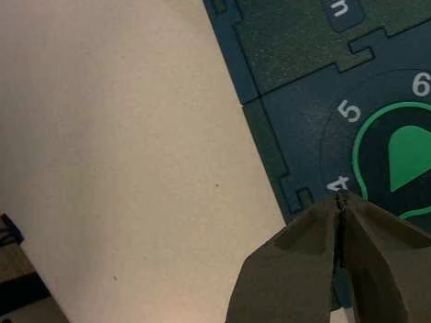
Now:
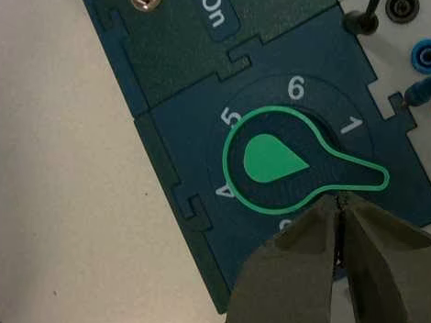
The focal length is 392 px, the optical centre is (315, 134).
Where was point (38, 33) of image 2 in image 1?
[119, 17]
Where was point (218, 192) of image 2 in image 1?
[330, 186]
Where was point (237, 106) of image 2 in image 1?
[357, 100]
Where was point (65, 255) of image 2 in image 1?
[129, 241]
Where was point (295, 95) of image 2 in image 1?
[420, 92]
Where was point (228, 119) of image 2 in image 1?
[346, 112]
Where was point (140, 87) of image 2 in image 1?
[251, 73]
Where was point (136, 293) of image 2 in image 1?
[199, 285]
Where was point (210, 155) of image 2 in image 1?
[323, 148]
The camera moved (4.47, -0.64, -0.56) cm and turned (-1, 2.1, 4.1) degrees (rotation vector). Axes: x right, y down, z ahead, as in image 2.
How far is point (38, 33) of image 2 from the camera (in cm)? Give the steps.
In image 1: (119, 17)
Lens distortion: small
Without the rotation = (119, 17) rotated by (1, -2.1, -4.1) degrees = (91, 22)
Shift in x = 91 − 38 = 53 px
Pixels from centre = 91 − 315 = -224 px
Depth = (focal length × move right − pixels from centre × move ahead) ÷ shift = (392 × 4.47 − (-224) × (-0.56)) ÷ 53 = (1752.24 − 125.44) ÷ 53 = 1626.8 ÷ 53 = 30.7 cm
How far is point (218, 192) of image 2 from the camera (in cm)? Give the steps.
In image 1: (330, 186)
Lens distortion: small
Without the rotation = (330, 186) rotated by (1, -2.1, -4.1) degrees = (319, 178)
Shift in x = 319 − 218 = 101 px
Pixels from centre = 319 − 315 = 4 px
Depth = (focal length × move right − pixels from centre × move ahead) ÷ shift = (392 × 4.47 − 4 × (-0.56)) ÷ 101 = (1752.24 − (-2.24)) ÷ 101 = 1754.48 ÷ 101 = 17.4 cm
